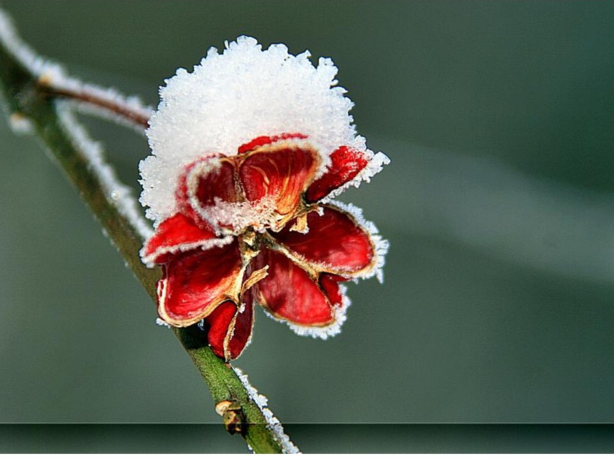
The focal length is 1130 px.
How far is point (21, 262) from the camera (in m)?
0.086
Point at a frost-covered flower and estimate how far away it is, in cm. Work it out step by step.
Position in the image: (256, 194)
Endpoints: (240, 353), (251, 38)
Size in the image = √((251 - 240)² + (353 - 38)²) = 315 px
Physical size ≈ 2.1 cm
Depth = focal length · physical size / size in the image = 1130 · 2.1 / 315 = 7.5 cm
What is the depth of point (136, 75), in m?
0.085
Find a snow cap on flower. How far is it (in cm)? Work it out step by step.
Position in the image: (244, 114)
Endpoints: (150, 139), (344, 89)
Size in the image = √((344 - 150)² + (139 - 89)²) = 200 px
Physical size ≈ 1.4 cm
Depth = focal length · physical size / size in the image = 1130 · 1.4 / 200 = 7.9 cm
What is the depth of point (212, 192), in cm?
7.3
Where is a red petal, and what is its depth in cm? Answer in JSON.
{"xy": [330, 242], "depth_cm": 7.5}
